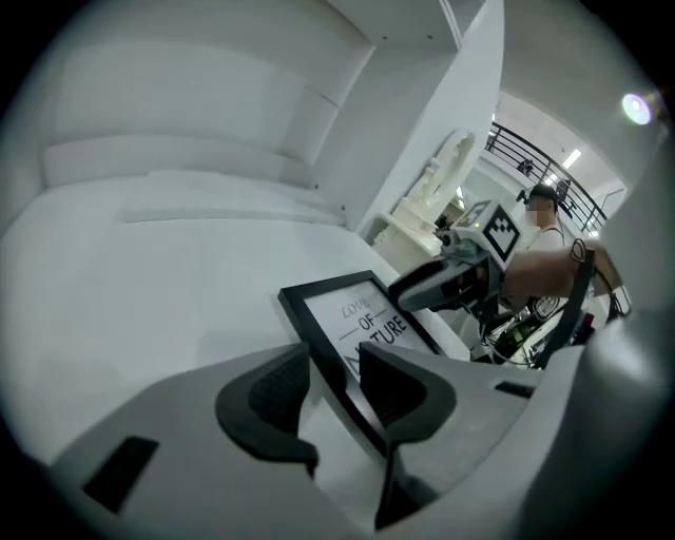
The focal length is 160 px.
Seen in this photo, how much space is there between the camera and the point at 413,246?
2.574ft

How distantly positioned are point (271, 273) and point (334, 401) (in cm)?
14.1

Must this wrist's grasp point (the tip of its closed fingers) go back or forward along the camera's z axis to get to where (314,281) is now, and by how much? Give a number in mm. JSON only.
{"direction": "forward", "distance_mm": 84}

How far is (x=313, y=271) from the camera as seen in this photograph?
0.21 m

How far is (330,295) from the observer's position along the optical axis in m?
0.18

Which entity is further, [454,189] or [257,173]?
[454,189]

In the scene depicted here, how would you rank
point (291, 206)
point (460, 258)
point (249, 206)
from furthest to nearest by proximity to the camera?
point (291, 206), point (249, 206), point (460, 258)

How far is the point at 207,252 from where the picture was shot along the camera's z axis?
14.2 cm

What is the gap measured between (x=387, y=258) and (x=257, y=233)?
0.81 meters

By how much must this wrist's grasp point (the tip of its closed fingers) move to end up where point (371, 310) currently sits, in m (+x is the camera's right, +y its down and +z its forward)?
(0.036, -0.001, 0.084)

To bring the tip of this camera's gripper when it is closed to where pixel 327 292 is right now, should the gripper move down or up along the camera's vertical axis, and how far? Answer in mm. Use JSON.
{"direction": "up", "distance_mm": 26}

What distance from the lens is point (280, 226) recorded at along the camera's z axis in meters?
0.25

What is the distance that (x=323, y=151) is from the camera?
401 millimetres

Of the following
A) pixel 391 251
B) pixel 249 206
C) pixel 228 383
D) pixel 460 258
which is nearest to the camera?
pixel 228 383

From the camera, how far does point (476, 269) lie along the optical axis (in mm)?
161

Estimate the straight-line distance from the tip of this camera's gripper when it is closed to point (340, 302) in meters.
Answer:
0.07

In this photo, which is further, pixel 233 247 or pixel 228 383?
pixel 233 247

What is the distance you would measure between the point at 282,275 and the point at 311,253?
0.230 feet

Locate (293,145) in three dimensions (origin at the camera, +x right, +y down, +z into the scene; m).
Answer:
(-0.116, -0.336, 0.360)

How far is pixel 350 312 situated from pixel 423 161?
98.5cm

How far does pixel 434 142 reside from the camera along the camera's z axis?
657mm

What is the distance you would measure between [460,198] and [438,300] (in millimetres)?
6626

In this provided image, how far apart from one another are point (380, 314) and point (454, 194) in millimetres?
2163

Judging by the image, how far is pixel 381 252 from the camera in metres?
0.92

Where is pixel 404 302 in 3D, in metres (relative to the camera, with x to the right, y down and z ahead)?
(0.087, 0.043, 0.192)

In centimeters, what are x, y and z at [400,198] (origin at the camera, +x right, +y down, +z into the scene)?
(38.3, -42.2, 87.6)

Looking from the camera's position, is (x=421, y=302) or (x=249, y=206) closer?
(x=421, y=302)
